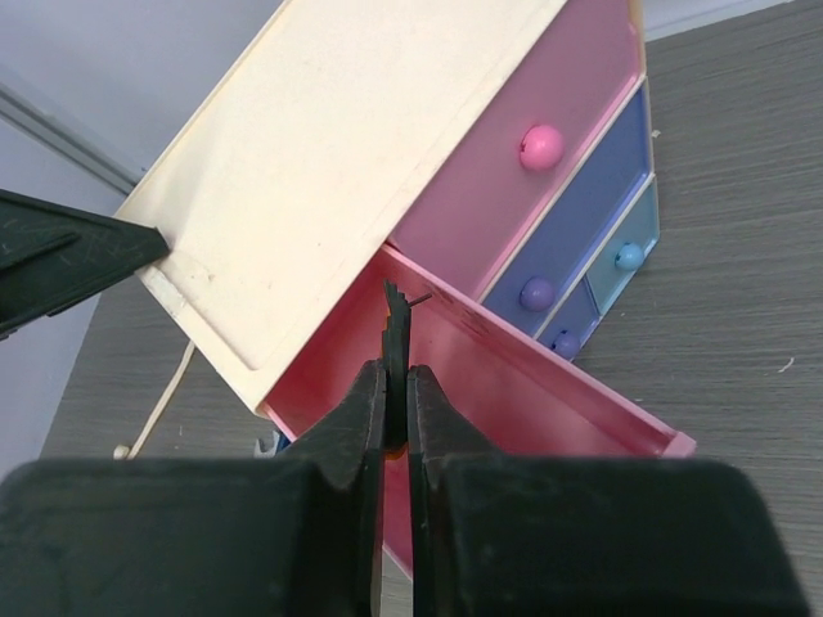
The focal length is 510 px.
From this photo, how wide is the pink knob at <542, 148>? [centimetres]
2
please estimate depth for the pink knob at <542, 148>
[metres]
0.21
